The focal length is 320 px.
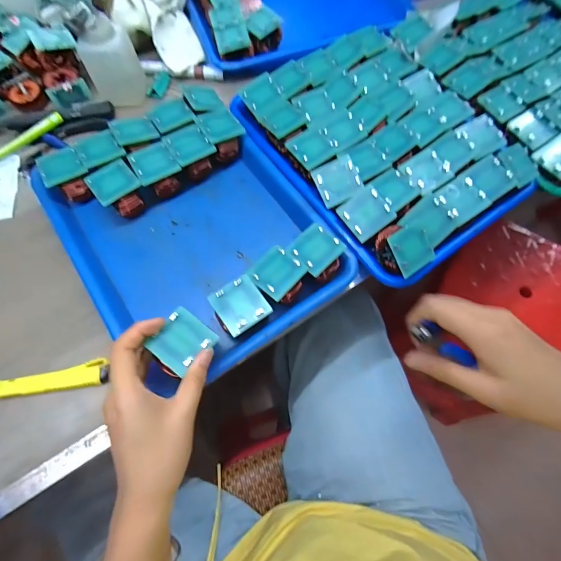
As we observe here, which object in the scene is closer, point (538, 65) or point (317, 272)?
point (317, 272)

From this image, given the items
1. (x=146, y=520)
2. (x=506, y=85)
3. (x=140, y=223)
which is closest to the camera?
(x=146, y=520)

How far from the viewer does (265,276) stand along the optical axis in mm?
315

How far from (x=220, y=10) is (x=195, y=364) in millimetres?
519

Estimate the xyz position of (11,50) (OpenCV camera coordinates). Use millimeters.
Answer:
(-367, -313, 441)

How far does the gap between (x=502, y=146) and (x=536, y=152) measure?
1.73 inches

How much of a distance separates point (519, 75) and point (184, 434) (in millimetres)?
594

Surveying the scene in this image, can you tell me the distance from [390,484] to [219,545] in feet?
0.76

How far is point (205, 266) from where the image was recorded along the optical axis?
373 millimetres

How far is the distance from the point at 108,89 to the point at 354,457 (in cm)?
57.7

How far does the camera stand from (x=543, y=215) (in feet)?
4.54

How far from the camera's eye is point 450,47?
0.45 m

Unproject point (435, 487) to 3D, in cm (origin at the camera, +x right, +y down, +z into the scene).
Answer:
(19.1, 25.5, 39.8)

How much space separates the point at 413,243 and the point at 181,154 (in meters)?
0.28

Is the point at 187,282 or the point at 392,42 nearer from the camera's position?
the point at 187,282

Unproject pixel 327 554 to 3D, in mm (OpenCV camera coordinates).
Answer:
(44, 255, 300)

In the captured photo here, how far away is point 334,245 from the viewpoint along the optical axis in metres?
0.33

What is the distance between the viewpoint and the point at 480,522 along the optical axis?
0.96m

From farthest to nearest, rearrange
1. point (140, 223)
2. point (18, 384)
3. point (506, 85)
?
point (506, 85)
point (140, 223)
point (18, 384)

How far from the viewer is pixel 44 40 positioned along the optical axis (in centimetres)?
43.7

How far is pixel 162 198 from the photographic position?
0.40m

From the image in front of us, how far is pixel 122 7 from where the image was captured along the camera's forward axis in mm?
455

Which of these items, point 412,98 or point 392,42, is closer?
point 412,98
